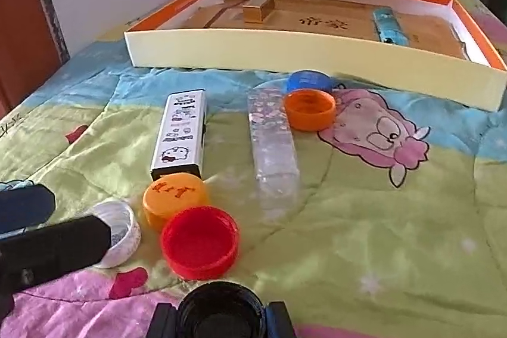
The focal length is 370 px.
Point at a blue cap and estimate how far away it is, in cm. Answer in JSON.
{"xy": [301, 80], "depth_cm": 21.8}
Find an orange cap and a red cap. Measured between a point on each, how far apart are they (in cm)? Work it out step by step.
Orange cap: at (174, 193), depth ≈ 16.2 cm
Red cap: at (201, 236), depth ≈ 15.3 cm
Offset in the image plane ≈ 2.3 cm
Depth offset = 16.2 − 15.3 = 0.9 cm
Total distance = √(offset in the image plane² + depth offset²) = √(2.3² + 0.9²) = 2.5 cm
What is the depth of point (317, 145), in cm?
19.2
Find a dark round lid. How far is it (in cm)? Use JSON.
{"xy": [221, 319], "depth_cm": 12.3}
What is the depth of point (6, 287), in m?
0.089
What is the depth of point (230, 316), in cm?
12.4
